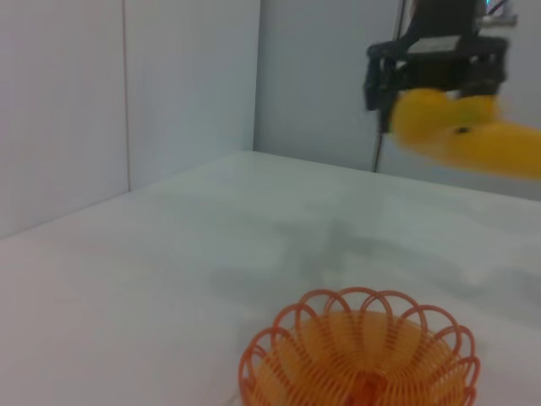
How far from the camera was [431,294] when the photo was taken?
483mm

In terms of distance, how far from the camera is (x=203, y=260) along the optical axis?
0.519 meters

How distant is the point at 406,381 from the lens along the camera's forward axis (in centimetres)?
33.5

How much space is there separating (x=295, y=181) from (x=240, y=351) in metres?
0.459

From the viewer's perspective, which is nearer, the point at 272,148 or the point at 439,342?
the point at 439,342

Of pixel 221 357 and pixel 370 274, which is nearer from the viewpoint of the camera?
pixel 221 357

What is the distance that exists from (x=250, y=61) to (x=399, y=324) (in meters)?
0.667

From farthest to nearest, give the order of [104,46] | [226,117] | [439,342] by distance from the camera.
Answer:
[226,117] > [104,46] > [439,342]

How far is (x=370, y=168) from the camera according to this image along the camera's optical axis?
3.059ft

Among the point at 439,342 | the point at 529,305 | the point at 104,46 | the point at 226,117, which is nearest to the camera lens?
the point at 439,342

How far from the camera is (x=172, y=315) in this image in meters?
0.419

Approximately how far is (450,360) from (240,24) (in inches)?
27.33

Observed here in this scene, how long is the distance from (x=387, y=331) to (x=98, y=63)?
44.6 cm

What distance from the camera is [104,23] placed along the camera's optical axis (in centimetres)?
59.9

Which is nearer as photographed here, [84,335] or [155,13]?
[84,335]

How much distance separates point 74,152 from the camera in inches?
23.63

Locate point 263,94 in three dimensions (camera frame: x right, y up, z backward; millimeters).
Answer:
(-3, 211, -976)

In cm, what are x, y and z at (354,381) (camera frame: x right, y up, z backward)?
(5.8, -11.4, -33.6)

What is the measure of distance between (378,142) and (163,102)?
392 mm

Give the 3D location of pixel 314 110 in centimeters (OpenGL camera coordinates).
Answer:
(9.0, 17.4, -94.4)

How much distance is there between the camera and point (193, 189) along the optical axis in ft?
2.407

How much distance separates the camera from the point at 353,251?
56.5 cm

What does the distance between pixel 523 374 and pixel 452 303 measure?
102 millimetres
